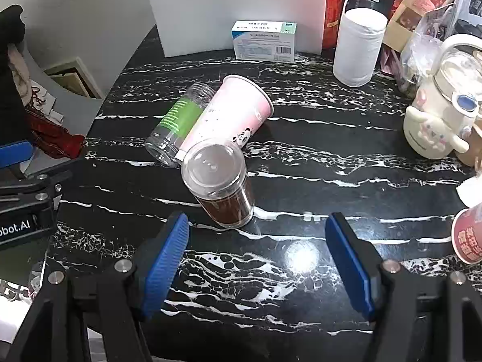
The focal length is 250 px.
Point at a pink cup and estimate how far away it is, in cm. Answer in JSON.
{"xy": [227, 116], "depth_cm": 31.5}
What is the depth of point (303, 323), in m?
0.236
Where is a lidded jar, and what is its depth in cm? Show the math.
Position in the image: (219, 183)
Edge pixels: (189, 190), (247, 178)
Span in the image = sqrt((247 - 189)**2 + (190 - 178)**2) = 59 px
Actual span ~ 5.4 cm
Distance = focal length * actual span / span in the image = 250 * 5.4 / 59 = 22.9 cm
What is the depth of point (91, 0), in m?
0.589
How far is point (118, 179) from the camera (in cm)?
36.2
